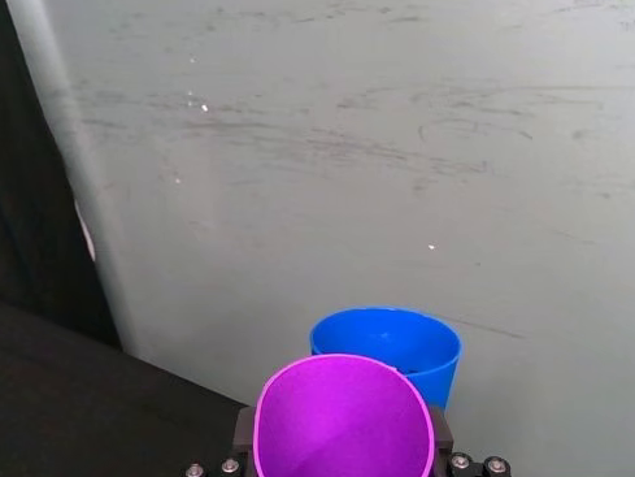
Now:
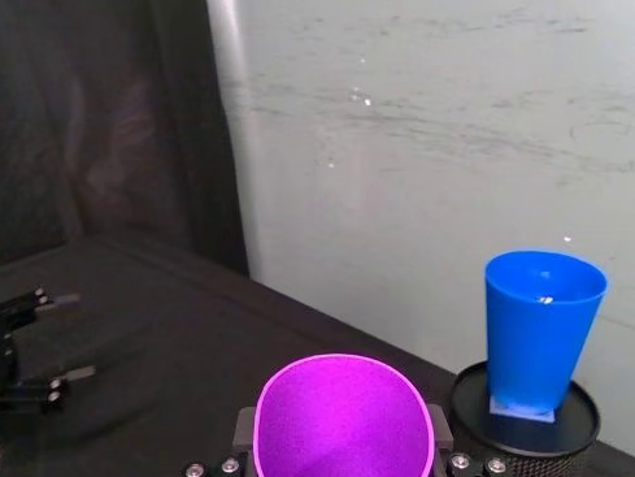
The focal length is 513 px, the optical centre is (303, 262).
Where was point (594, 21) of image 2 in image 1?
[427, 8]
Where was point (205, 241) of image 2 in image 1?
[43, 281]
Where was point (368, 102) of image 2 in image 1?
[205, 107]
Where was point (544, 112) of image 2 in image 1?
[390, 111]
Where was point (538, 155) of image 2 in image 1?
[390, 158]
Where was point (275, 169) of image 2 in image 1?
[120, 189]
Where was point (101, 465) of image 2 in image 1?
out of view
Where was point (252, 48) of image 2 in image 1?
[70, 52]
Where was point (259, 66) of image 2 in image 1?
[81, 72]
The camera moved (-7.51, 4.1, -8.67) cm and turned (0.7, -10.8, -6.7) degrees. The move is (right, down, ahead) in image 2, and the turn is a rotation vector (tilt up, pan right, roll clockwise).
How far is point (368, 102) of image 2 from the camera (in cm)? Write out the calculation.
Match in image 1: (205, 107)
Lens distortion: small
Corrected for the turn = (205, 107) rotated by (-0.7, 10.8, 6.7) degrees = (321, 111)
Shift in x = 321 − 368 = -47 px
Pixels from centre = 321 − 303 = 18 px
Depth = (focal length × move right − pixels from centre × move ahead) / shift = (513 × (-7.51) − 18 × (-8.67)) / (-47) = (-3852.63 − (-156.06)) / (-47) = -3696.57 / (-47) = 78.7 cm
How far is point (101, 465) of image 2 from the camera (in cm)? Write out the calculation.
Match in image 1: out of view, so can't triangulate
Estimated depth ≈ 40.5 cm
